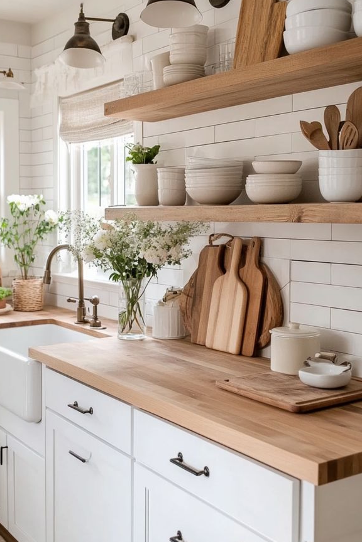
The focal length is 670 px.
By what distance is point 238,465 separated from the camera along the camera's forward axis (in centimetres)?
160

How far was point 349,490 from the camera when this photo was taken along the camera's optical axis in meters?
1.49

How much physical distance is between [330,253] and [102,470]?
104 centimetres

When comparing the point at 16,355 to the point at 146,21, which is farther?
the point at 16,355

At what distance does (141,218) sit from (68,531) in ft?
4.01

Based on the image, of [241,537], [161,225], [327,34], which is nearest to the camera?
[241,537]

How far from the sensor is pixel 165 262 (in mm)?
2706

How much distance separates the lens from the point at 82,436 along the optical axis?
2.31m

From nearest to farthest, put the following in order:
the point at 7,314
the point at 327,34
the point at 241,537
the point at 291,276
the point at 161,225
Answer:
the point at 241,537
the point at 327,34
the point at 291,276
the point at 161,225
the point at 7,314

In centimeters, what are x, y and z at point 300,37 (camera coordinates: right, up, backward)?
(35, 69, -196)

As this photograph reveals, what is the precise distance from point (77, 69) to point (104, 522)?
2.45m

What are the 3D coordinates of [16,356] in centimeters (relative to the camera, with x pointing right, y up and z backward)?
(-67, -35, -272)

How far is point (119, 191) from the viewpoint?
11.9 feet

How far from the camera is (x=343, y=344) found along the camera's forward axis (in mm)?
2167

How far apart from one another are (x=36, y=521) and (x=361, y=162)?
1.89 m

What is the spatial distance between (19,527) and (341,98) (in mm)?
2168

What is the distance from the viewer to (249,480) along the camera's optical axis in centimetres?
157

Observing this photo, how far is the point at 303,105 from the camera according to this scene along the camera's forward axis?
2261 mm

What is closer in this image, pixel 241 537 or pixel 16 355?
pixel 241 537

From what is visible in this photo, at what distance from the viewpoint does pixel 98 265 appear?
294 cm

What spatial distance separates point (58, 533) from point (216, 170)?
4.85ft

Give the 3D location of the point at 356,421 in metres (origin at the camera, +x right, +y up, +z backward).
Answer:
(0.44, -0.38, -1.68)

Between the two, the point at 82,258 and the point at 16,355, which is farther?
the point at 82,258
